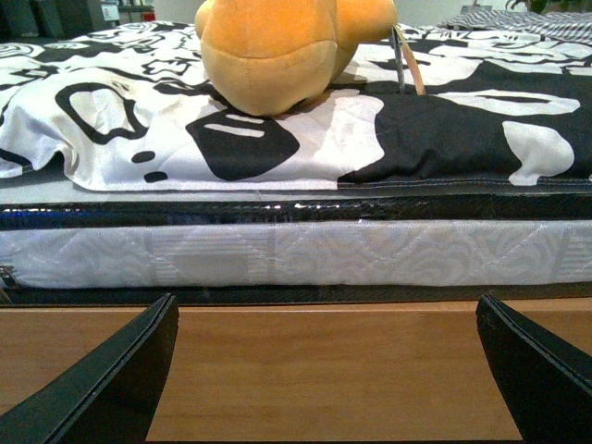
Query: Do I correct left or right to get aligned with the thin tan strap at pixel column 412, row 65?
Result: Right
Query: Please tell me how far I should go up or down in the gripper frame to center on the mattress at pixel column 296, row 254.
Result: 3.0 in down
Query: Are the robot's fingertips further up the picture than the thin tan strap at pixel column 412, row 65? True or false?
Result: False
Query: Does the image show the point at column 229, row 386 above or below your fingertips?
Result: Below
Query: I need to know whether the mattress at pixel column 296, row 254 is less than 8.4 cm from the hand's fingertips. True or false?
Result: False
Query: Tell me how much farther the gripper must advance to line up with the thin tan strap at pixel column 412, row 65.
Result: 11.3 in
